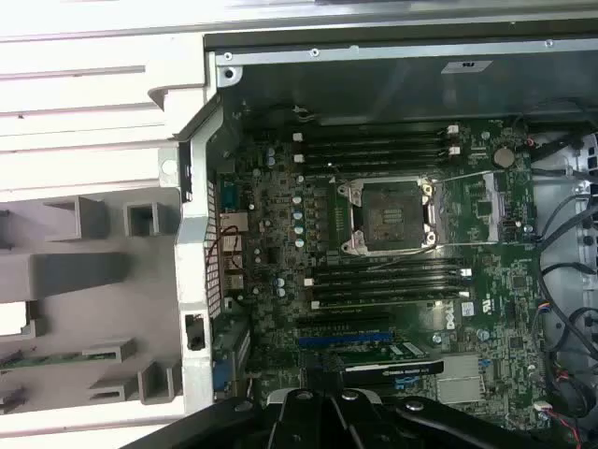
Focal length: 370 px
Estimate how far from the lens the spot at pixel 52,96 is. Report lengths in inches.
Maybe 14.8 inches.

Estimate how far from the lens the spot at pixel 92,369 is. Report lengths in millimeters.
About 361 millimeters.

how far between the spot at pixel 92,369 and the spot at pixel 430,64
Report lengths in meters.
They're about 0.395 meters apart.

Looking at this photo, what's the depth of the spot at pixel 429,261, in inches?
The spot at pixel 429,261 sits about 14.1 inches away.

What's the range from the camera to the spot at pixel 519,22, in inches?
Close to 8.4 inches.

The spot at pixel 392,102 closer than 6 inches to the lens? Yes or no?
No.

